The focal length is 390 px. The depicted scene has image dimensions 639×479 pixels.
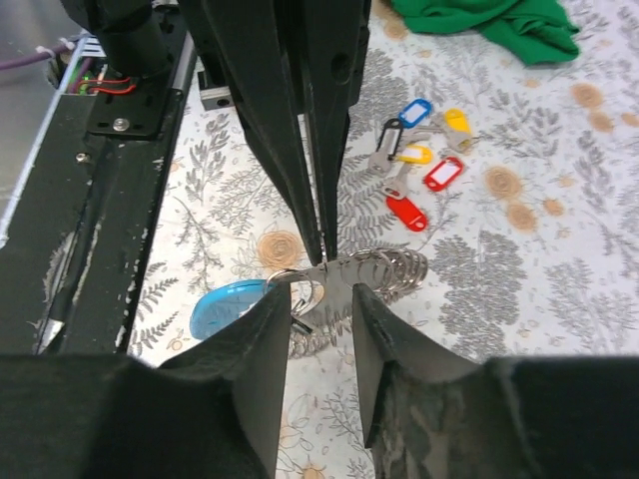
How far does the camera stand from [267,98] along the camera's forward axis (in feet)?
0.445

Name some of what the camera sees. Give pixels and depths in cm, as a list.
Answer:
- keys (414, 150): 40.6 cm

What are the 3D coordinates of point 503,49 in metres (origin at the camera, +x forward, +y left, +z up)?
(0.481, -0.225, 0.242)

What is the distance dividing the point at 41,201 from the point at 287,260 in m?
0.232

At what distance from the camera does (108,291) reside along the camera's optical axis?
0.326 meters

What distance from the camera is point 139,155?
0.383 metres

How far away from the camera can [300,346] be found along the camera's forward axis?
0.318 metres

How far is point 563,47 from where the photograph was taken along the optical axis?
46.2 centimetres

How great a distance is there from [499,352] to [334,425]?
150mm

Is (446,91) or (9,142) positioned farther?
(446,91)

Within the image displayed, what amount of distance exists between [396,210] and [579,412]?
350mm

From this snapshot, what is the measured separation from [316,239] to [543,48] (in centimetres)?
45.6

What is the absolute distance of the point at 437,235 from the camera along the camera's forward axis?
36.8 cm

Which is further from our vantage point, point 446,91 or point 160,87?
point 446,91

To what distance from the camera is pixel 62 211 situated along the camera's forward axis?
0.351 metres

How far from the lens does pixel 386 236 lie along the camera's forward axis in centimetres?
36.4

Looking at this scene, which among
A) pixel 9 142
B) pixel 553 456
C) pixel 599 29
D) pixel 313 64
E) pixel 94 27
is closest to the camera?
pixel 553 456

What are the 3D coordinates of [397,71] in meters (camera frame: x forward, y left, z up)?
(0.454, -0.087, 0.202)
